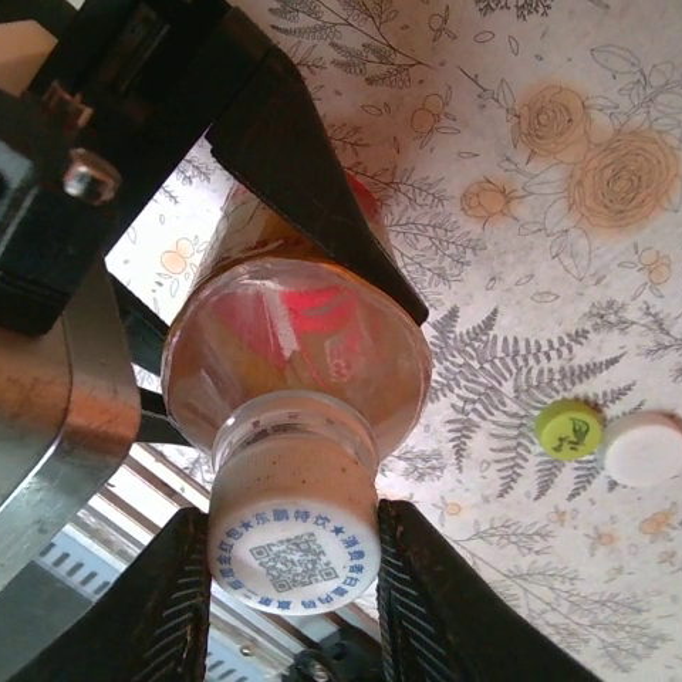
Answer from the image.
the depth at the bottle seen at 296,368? 12.0 cm.
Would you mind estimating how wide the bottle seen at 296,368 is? 5.9 cm.
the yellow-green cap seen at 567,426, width 3.0 cm.
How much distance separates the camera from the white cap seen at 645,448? 27.4 cm.
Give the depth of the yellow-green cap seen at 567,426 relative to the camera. 27.2 cm.
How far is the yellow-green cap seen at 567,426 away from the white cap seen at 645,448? 4.2 cm.
